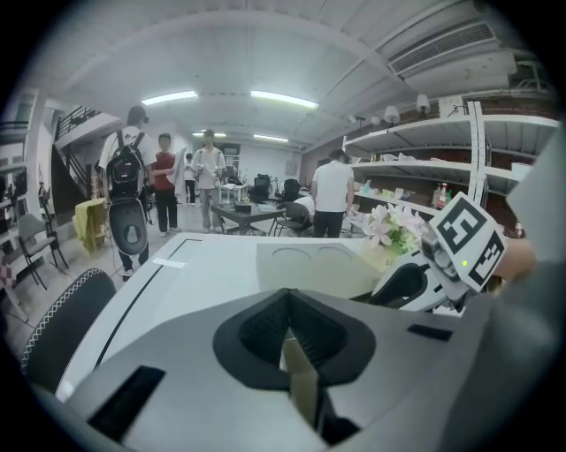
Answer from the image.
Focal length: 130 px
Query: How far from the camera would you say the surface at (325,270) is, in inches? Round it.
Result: ~9 inches
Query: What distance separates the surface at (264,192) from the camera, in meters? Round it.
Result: ~4.20 meters
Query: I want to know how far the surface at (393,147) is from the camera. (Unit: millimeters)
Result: ~1598 millimeters
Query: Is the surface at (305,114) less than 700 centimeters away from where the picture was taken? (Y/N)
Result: Y
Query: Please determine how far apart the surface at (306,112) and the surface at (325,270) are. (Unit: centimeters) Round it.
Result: ~406 centimeters
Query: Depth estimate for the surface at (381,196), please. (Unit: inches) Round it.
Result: ~55 inches
